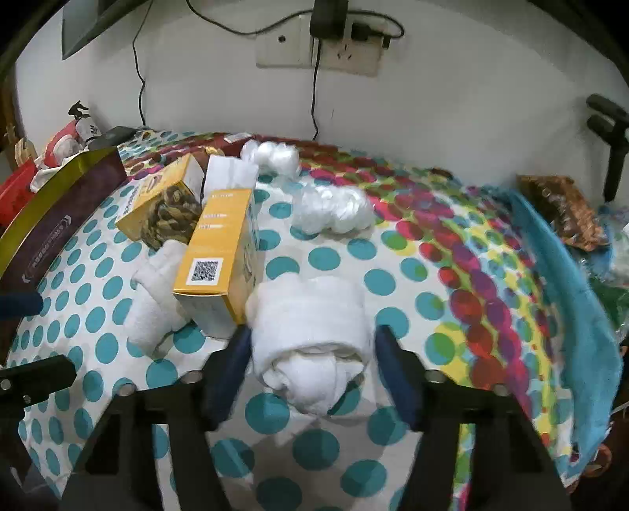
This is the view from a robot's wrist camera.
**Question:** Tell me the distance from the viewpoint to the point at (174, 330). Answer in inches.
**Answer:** 5.3 inches

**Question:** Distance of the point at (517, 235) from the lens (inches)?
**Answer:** 9.1 inches

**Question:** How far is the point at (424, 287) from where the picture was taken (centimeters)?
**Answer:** 17.4 centimeters

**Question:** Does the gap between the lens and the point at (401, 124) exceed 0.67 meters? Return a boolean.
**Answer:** false

